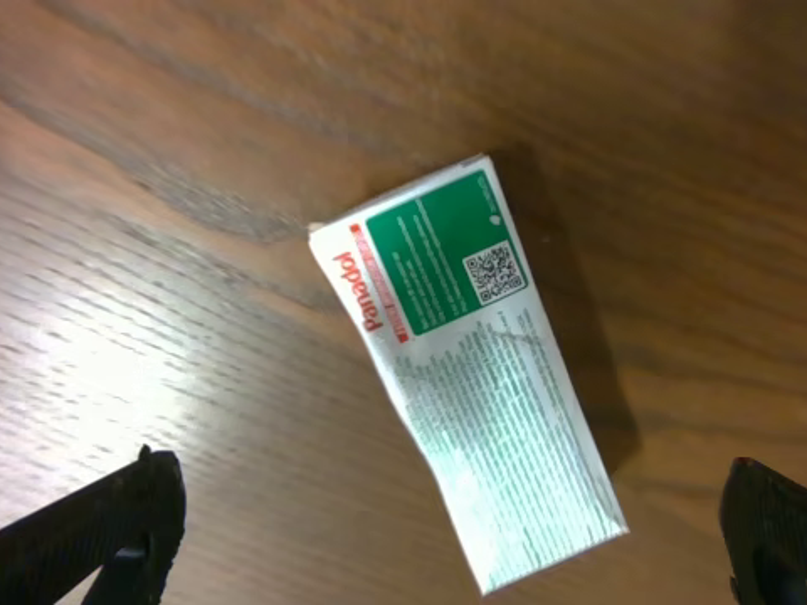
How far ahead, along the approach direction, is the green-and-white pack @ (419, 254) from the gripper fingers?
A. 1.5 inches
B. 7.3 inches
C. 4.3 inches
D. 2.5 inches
D.

